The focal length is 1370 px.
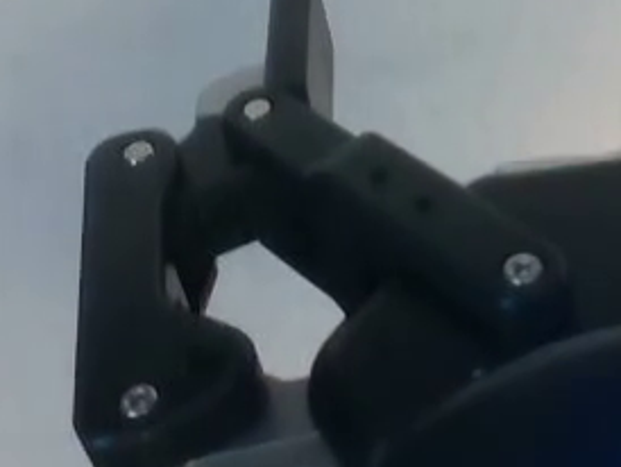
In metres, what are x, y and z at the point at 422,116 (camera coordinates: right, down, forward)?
(0.032, -0.033, 0.386)

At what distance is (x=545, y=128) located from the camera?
15.06 inches

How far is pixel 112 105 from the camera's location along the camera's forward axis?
0.400 metres

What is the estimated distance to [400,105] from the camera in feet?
1.261

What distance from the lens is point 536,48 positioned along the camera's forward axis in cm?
36.5

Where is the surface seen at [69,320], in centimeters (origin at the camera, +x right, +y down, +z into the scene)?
(-8.0, 2.9, 46.9)

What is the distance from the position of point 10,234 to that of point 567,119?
18.1cm

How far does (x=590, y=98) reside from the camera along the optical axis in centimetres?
37.4

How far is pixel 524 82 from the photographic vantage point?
0.373 meters

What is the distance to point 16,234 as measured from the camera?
0.443m

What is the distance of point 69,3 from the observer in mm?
376

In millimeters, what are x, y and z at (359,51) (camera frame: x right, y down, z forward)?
(13, -50, 373)

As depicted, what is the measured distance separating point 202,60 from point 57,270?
10.5 cm

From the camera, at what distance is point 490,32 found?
1.192ft
